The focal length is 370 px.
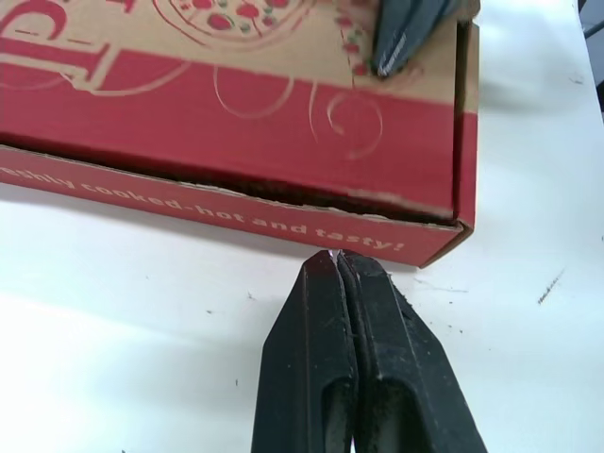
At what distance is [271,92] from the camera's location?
13.3 centimetres

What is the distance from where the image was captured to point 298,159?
12.2cm

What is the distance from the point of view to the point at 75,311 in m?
0.15

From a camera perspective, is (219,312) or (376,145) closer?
(376,145)

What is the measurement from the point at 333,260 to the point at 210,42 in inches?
4.12

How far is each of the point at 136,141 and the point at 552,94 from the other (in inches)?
9.66

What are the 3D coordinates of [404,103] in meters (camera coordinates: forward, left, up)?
(0.133, -0.035, 0.044)

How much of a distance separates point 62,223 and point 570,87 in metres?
0.30

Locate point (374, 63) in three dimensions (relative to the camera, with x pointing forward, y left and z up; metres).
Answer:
(0.137, -0.025, 0.060)

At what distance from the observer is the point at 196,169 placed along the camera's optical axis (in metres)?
0.12

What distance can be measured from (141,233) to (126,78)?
0.211ft

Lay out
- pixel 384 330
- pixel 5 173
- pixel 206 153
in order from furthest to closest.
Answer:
pixel 5 173, pixel 206 153, pixel 384 330

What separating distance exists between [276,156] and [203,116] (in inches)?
1.15

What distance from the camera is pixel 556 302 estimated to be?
0.17 m

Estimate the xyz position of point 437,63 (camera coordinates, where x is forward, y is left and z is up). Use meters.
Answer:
(0.140, -0.049, 0.062)

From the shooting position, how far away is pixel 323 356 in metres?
0.06

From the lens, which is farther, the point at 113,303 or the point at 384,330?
the point at 113,303

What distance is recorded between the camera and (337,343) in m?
0.06

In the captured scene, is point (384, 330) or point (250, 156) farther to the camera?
point (250, 156)

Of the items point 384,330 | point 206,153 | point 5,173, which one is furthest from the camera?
point 5,173

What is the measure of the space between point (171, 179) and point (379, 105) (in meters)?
0.08

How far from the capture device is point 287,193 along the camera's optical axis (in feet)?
0.40

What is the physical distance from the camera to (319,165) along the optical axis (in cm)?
12.1
